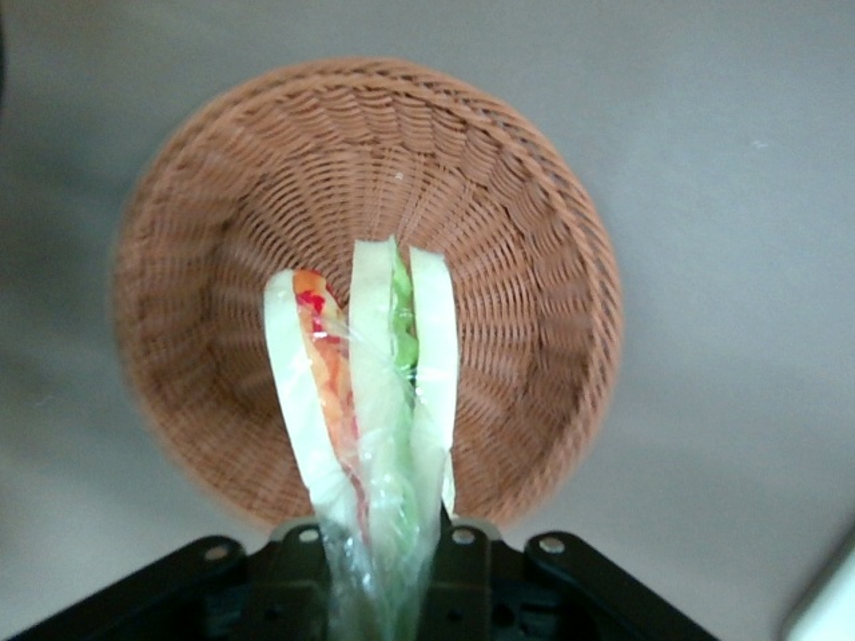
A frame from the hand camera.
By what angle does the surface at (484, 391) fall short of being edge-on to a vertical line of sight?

~85°.

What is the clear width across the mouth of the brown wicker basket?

~264 mm.

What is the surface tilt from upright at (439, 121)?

~31°.

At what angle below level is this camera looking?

~75°.

